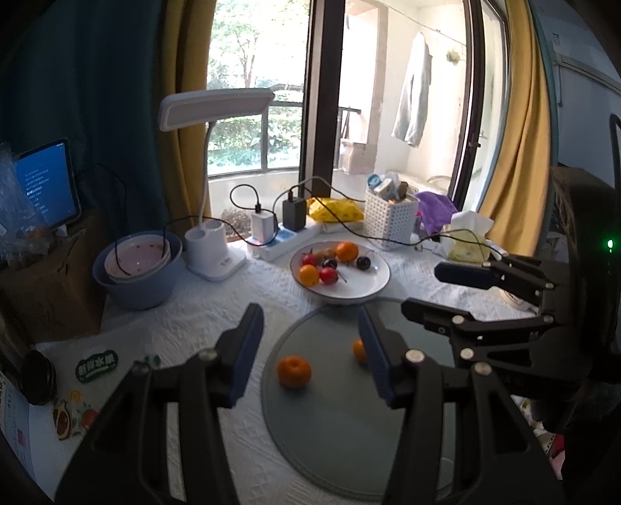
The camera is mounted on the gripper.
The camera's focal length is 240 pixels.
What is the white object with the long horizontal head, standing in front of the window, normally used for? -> It is a desk lamp, which is normally used to light a work surface.
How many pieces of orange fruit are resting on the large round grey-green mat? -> Two pieces
How far is the round grey plate at (333,434) located from the spot at (240,373) (inches)? -> around 7.7 inches
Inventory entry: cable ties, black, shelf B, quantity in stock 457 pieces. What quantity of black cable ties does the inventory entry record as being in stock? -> The entry records 457 pieces in stock.
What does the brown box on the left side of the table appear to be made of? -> Cardboard
Need depth of the round grey plate at (333,434) from the camera. (Unit: inches) -> around 7.7 inches
Tell me the distance between the spot at (481,327) and the spot at (325,100). (Unit: inches) -> around 22.2 inches
